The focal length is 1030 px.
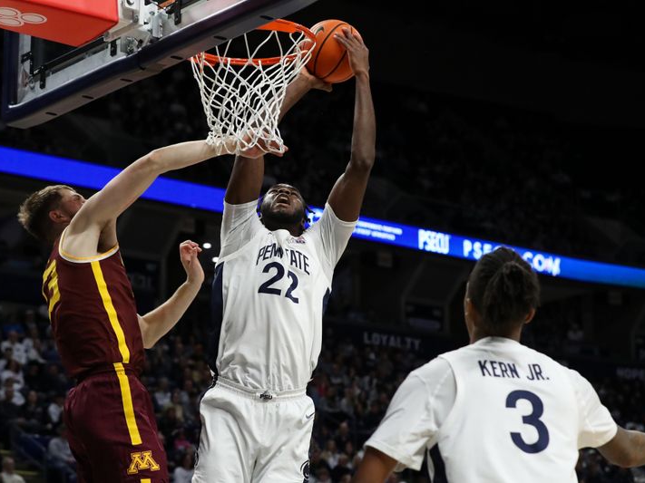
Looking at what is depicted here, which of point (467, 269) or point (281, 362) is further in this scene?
point (467, 269)

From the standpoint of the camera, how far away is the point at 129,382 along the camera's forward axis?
390 cm

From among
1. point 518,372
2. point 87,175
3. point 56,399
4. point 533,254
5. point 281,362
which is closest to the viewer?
point 518,372

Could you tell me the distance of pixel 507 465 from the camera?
2.71 m

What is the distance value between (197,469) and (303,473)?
46 cm

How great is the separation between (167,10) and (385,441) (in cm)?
250

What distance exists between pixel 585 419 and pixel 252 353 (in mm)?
1802

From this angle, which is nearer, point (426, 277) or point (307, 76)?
point (307, 76)

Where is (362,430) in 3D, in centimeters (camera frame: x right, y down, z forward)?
(59, 281, 1525)

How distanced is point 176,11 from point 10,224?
1567 cm

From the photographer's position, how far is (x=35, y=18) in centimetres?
443

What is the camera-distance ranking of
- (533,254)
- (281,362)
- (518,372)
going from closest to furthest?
(518,372), (281,362), (533,254)

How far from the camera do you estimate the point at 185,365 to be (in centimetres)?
1471

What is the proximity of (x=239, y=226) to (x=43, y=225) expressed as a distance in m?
0.90

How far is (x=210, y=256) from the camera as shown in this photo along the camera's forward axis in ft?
66.5

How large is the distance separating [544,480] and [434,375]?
0.40 metres

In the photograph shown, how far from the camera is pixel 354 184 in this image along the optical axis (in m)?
4.75

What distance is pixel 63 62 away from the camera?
4.95 m

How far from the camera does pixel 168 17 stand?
4.49m

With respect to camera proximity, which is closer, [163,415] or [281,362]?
[281,362]

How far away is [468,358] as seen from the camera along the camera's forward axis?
2.87m

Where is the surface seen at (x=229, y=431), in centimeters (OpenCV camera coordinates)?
(-39, 80, 430)

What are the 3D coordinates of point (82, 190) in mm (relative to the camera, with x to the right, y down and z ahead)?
(-3735, -789, 15986)
